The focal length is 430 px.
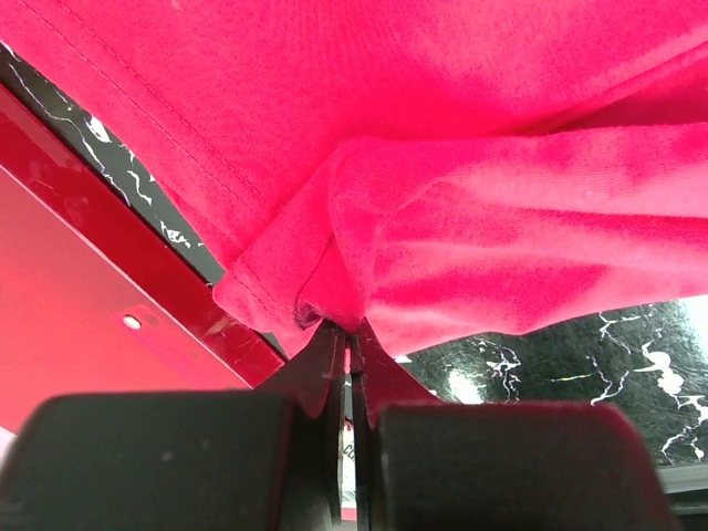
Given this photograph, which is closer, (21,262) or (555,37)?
(555,37)

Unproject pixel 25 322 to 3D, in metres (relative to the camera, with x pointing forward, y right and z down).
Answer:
(0.208, -0.160, 0.026)

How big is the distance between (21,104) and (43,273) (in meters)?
0.071

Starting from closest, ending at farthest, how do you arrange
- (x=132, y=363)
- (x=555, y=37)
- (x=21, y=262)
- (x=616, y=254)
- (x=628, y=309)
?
(x=555, y=37) < (x=616, y=254) < (x=628, y=309) < (x=21, y=262) < (x=132, y=363)

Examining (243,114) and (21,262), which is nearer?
(243,114)

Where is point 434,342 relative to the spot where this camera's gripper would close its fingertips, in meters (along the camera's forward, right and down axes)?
(0.020, 0.033, 0.009)

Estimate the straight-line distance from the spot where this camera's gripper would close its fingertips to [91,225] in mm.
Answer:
101

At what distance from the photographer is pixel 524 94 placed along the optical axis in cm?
10.7

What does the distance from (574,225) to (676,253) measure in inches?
1.15

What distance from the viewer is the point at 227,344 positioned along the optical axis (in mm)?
189

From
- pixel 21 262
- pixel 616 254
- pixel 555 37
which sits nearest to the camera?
pixel 555 37

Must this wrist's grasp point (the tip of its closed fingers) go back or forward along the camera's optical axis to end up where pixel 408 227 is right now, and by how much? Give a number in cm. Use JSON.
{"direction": "back", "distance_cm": 2.2}

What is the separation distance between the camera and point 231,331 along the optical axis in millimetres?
189

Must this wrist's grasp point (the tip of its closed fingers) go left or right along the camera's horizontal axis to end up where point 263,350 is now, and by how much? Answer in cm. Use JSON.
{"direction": "left", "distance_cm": 4.0}

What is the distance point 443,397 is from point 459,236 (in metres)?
0.061

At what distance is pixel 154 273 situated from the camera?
16.9 centimetres

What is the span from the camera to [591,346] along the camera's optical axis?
0.550 ft

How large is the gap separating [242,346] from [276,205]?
8.2 cm

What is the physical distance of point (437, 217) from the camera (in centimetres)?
12.5

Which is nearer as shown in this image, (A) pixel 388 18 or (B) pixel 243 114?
(A) pixel 388 18

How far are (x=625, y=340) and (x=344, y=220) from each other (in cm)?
12.2

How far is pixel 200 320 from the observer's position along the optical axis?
18.1cm

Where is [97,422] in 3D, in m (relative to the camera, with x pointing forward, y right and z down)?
(0.032, -0.020, 0.012)

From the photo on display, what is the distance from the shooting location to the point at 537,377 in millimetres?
184

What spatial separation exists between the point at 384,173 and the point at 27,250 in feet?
0.498

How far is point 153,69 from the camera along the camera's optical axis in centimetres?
11.8

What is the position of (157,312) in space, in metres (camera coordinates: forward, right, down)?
(0.176, -0.081, 0.018)
